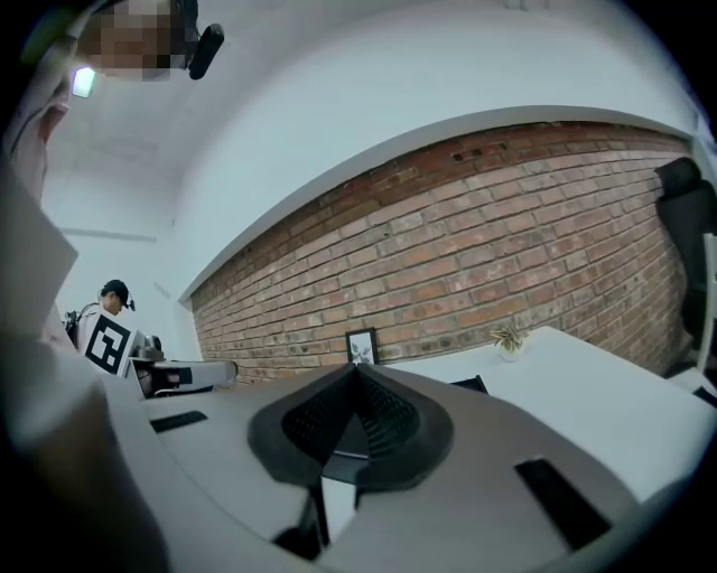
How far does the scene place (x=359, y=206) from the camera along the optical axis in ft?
1.956

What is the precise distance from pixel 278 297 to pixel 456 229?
0.777m

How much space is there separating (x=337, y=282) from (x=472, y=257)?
46.5 centimetres

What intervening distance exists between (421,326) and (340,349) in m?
0.321

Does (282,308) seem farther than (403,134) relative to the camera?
Yes

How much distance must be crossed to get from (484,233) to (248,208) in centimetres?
92.8

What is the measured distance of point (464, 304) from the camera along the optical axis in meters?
0.465

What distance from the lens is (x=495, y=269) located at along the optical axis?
429mm

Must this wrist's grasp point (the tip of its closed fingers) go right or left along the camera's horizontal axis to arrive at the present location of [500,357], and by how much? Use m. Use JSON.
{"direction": "right", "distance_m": 0.366}

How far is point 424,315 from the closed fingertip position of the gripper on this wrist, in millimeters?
459

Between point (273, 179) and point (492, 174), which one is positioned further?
point (273, 179)

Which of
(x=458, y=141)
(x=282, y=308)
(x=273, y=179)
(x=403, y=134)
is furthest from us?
(x=282, y=308)

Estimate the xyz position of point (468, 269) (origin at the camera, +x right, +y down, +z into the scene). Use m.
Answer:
(0.330, -0.043, 0.461)

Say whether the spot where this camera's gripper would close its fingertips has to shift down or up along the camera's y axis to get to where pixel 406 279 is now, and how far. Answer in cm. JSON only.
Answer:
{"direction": "up", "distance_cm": 6.6}

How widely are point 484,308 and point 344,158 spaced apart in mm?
636

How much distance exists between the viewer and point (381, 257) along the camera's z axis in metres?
0.566

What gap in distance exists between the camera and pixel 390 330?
55.2 cm

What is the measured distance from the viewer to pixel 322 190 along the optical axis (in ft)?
1.918

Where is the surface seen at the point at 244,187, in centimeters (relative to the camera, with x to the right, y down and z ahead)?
(-56.2, -46.7, 66.3)

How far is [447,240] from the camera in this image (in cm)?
48.4

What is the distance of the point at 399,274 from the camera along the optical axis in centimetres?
54.3

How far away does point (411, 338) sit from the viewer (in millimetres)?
525

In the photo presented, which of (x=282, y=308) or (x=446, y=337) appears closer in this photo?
(x=446, y=337)

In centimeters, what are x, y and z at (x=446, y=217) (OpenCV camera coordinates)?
(27.4, -20.9, 48.4)

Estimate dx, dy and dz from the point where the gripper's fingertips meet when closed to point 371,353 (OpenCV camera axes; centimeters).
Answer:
(4.4, 18.0, 43.0)

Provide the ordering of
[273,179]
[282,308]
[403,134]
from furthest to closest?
[282,308], [273,179], [403,134]

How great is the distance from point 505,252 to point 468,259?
12.1 centimetres
